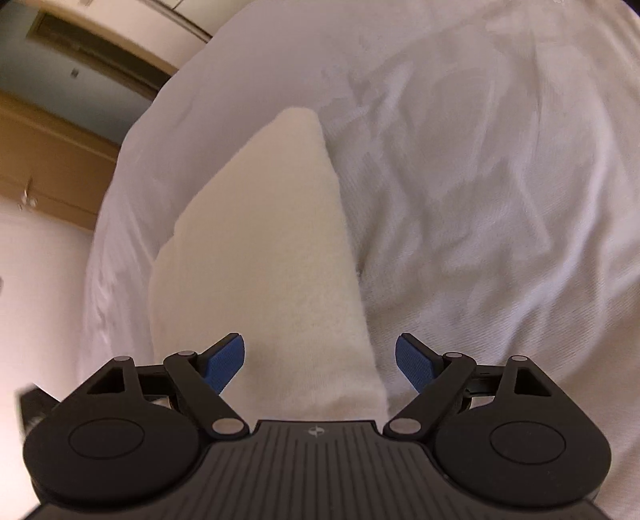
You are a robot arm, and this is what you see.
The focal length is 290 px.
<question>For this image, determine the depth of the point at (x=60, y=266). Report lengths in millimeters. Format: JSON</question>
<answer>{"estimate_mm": 1156}</answer>
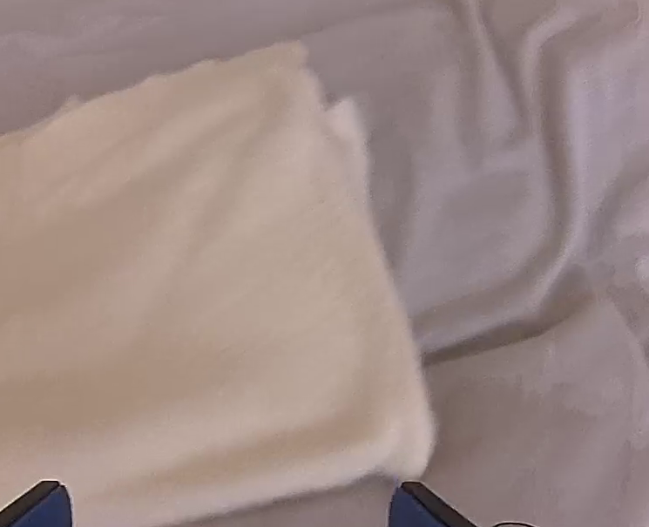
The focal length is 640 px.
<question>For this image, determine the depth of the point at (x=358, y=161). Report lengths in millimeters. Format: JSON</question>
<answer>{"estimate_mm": 309}</answer>
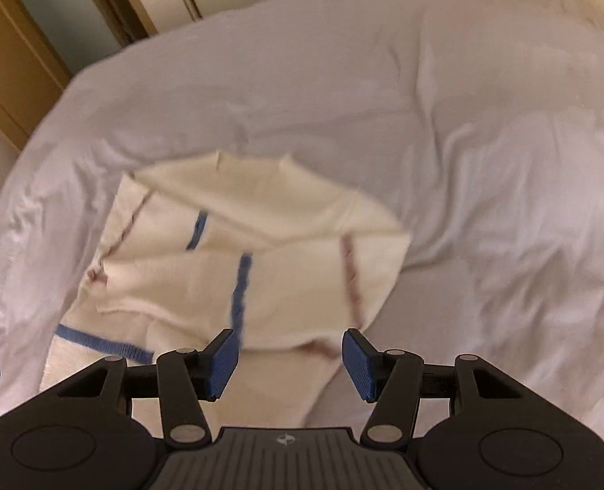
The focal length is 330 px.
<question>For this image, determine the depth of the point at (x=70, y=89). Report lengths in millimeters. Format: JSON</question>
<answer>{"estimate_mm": 956}</answer>
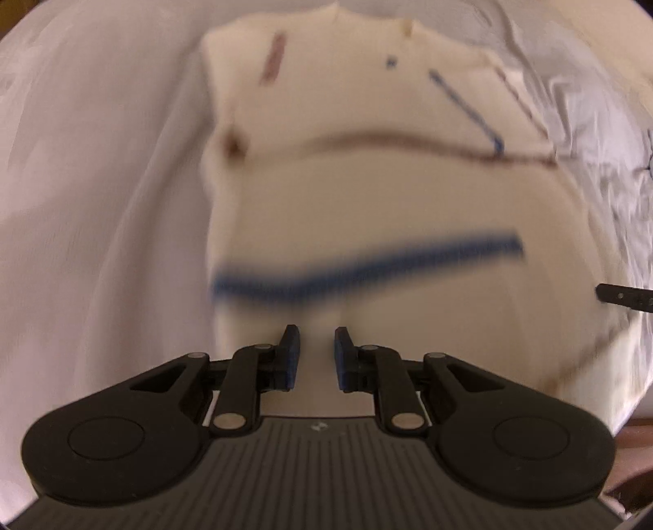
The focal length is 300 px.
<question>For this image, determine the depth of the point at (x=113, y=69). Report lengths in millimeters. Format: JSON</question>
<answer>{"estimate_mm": 225}</answer>
